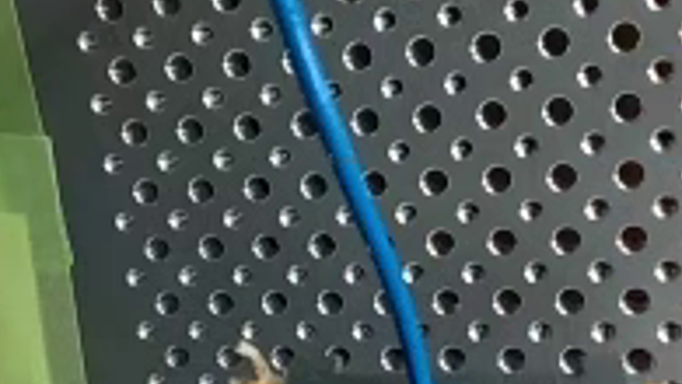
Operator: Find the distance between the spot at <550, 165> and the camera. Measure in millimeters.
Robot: 314 mm
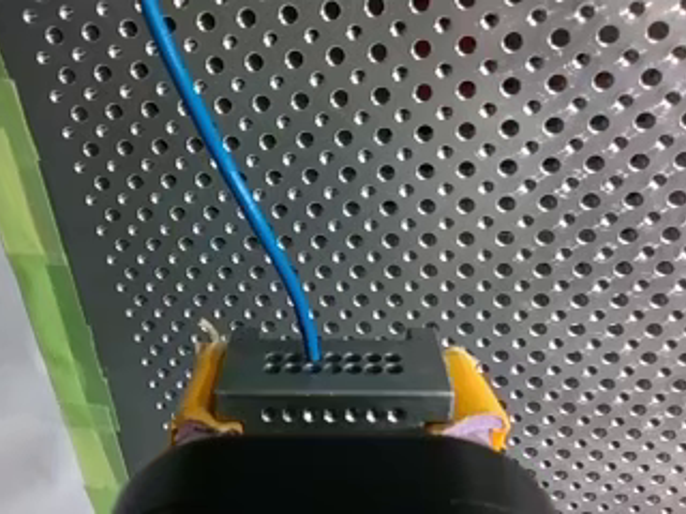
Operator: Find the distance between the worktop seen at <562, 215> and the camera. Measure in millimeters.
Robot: 336 mm
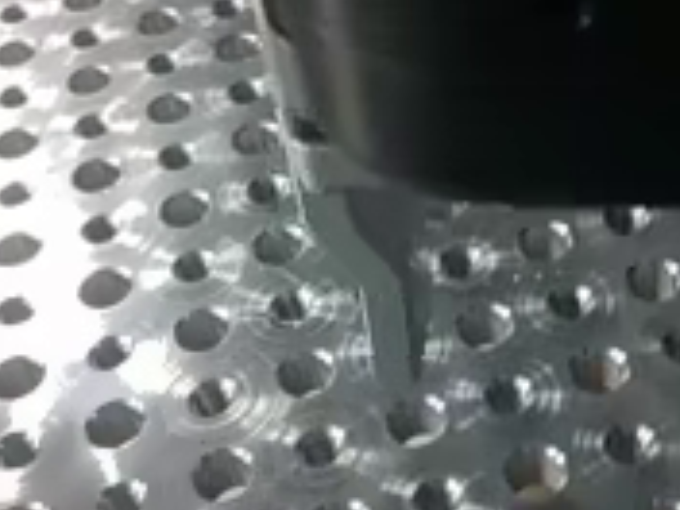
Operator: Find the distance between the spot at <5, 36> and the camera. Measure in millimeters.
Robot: 259 mm
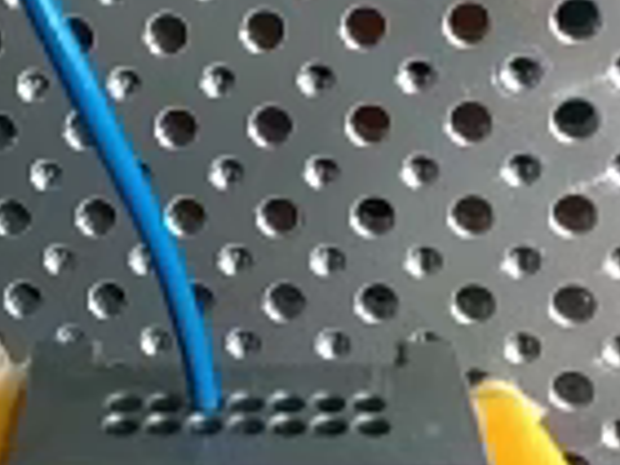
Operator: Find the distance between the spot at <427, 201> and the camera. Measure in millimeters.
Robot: 277 mm
